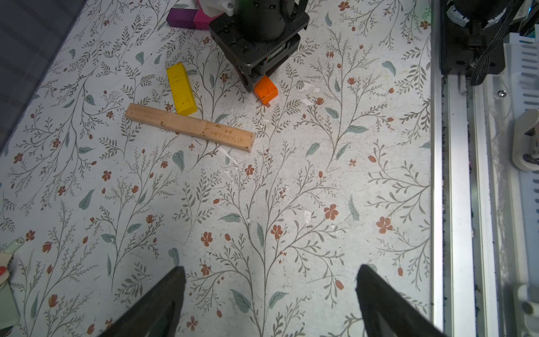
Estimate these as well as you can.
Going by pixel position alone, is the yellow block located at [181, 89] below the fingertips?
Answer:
no
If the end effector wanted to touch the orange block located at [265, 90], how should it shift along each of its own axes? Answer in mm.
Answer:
left: 6, up: 57 and forward: 239
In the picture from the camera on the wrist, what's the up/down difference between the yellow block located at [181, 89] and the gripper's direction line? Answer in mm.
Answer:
up: 55
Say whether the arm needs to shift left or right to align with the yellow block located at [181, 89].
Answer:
left
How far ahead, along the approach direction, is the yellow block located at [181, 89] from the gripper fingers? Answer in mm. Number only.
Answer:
265
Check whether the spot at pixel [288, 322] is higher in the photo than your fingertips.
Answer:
no
